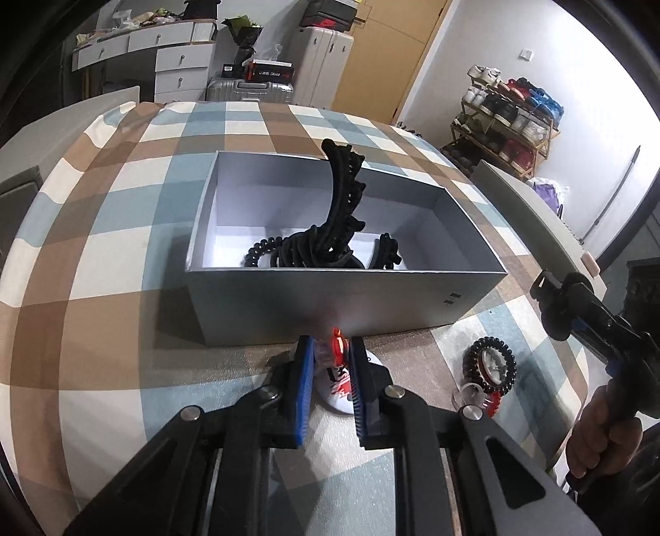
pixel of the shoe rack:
[507, 120]
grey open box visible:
Y
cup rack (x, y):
no cup rack in view
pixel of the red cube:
not in this picture
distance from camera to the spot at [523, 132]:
92.0 centimetres
